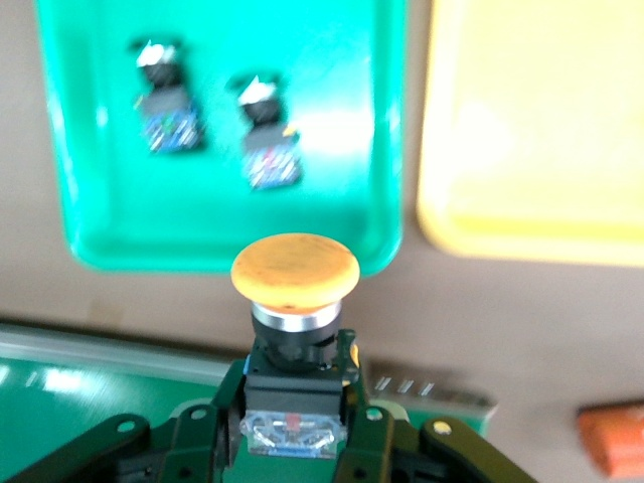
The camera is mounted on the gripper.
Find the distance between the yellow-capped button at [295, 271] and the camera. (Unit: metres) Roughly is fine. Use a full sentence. The distance from the camera to the yellow-capped button at [295, 271] is 0.13 m.
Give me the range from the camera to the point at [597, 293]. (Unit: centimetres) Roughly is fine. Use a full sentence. The camera is separated from the point at [597, 293] by 30 cm.
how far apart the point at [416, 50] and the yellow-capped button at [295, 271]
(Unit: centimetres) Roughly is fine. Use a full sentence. Between the point at [416, 50] and the yellow-capped button at [295, 271], the distance is 22 cm.
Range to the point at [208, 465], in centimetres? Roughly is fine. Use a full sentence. The depth of the point at [208, 465] is 9 cm.
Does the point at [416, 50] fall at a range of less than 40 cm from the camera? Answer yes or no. yes
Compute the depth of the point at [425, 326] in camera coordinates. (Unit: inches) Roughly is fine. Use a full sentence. The camera is separated from the point at [425, 326] by 12 in.
